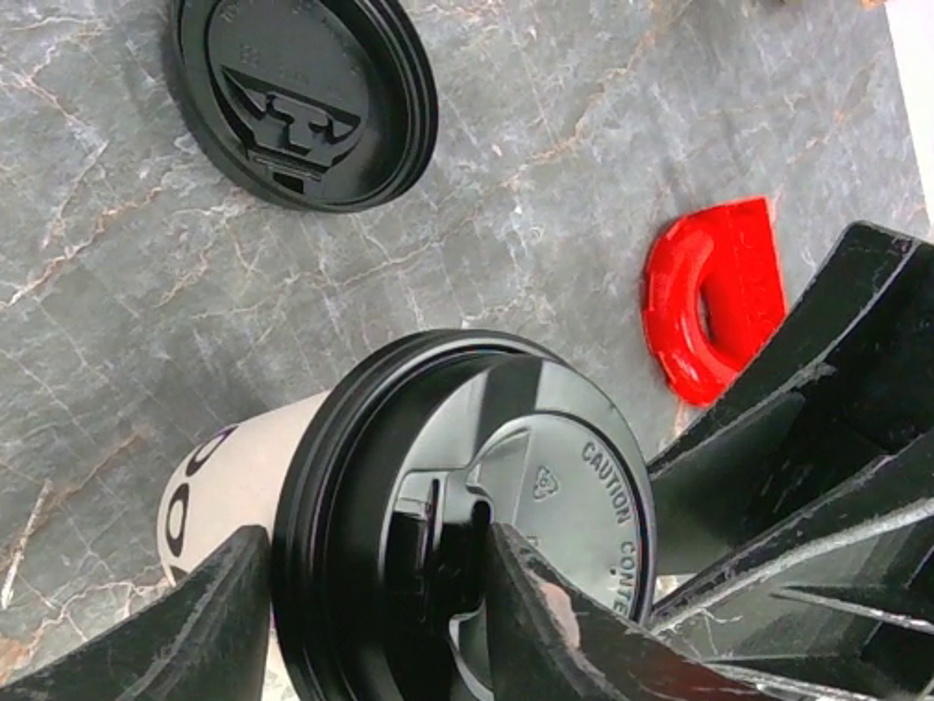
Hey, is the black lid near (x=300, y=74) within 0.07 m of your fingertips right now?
no
